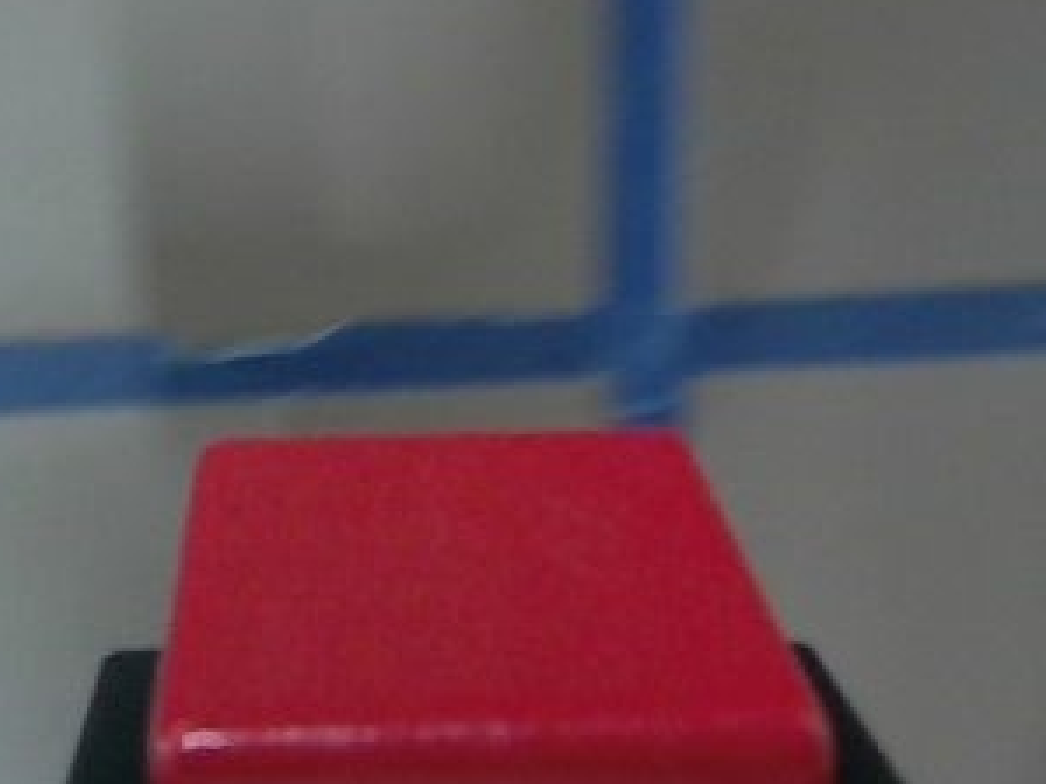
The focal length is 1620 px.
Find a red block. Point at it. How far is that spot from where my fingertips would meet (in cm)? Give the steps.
Where the fingertips would meet: pixel (453, 735), depth ≈ 16.0 cm
Red block: pixel (495, 722), depth ≈ 11.9 cm
Forward = object depth - fingertip depth = 11.9 - 16.0 = -4.1 cm
Right of the fingertips ≈ 0.0 cm
Down from the fingertips ≈ -1.6 cm
Straight-line distance = √(forward² + right² + down²) = √((-4.1)² + 0.0² + (-1.6)²) = 4.4 cm
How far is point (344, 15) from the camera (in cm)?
21.0
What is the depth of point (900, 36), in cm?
21.4
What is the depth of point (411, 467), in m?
0.153
